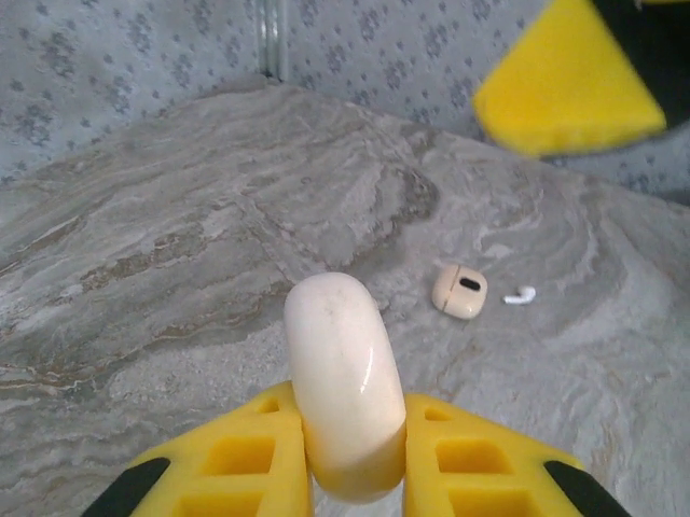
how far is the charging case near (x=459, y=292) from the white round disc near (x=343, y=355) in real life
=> 12.1 inches
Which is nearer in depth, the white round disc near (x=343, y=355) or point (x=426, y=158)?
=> The white round disc near (x=343, y=355)
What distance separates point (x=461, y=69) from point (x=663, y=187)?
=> 13.1 inches
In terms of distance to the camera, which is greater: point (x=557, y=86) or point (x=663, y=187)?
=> Point (x=663, y=187)
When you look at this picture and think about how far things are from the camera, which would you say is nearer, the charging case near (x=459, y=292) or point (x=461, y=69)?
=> The charging case near (x=459, y=292)
